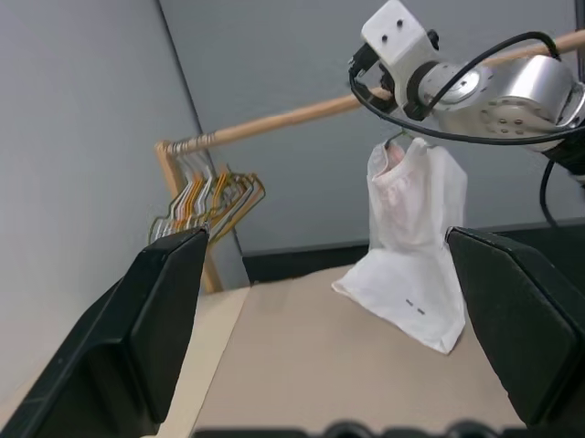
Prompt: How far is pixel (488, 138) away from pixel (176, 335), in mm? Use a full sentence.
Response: Pixel (176, 335) lies at a distance from pixel (488, 138) of about 323 mm.

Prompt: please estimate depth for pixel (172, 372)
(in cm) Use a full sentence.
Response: The range from the camera to pixel (172, 372) is 7.5 cm.

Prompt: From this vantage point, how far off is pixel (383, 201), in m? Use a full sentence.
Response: Relative to the camera, pixel (383, 201) sits at a depth of 0.605 m.

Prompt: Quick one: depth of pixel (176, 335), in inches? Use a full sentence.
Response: The z-distance from the camera to pixel (176, 335) is 3.0 in.

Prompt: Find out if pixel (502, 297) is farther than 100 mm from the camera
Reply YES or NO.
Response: NO

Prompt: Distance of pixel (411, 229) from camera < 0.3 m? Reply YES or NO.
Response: NO

